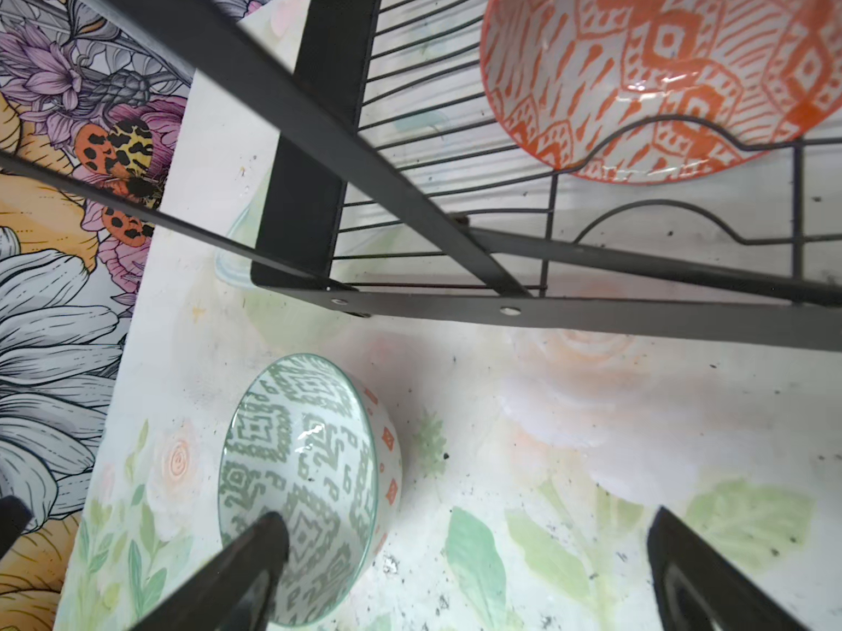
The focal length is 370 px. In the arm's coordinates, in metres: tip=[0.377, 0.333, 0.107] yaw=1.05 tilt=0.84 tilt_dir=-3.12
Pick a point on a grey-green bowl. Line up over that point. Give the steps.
Grey-green bowl: at (302, 474)
Going straight down, the gripper lands at: (561, 476)
Error right in the picture ≈ -0.158 m
Error up in the picture ≈ -0.005 m
Picture right, in the arm's axes = (cos(yaw), sin(yaw)) = (cos(1.05), sin(1.05)) = (0.498, 0.867)
Picture up, in the arm's axes = (-sin(yaw), cos(yaw)) = (-0.867, 0.498)
Move = error right × picture right + error up × picture up = -0.158 × (0.498, 0.867) + (-0.005) × (-0.867, 0.498) = (-0.074, -0.139) m
Goal = tip + move = (0.377, 0.333) + (-0.074, -0.139) = (0.303, 0.194) m
Length of the move = √((-0.074)² + (-0.139)²) = 0.157 m
Lined up to begin with (within 0.02 m)? 0.157 ≥ 0.02, so no
